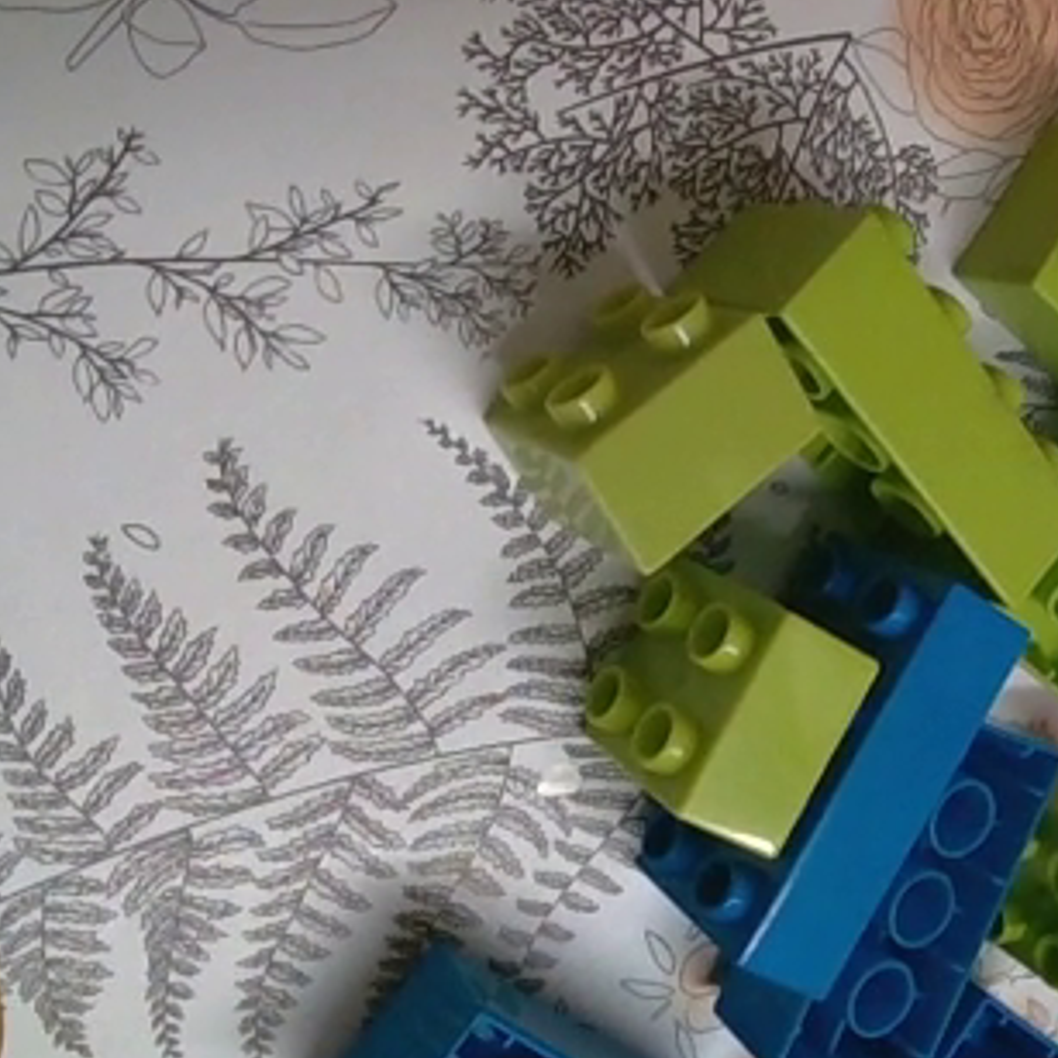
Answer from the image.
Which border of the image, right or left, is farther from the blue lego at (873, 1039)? left
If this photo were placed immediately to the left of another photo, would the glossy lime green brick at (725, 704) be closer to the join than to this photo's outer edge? yes
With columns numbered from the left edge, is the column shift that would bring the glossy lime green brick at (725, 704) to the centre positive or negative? negative
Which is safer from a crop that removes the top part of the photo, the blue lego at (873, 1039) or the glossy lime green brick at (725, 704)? the blue lego
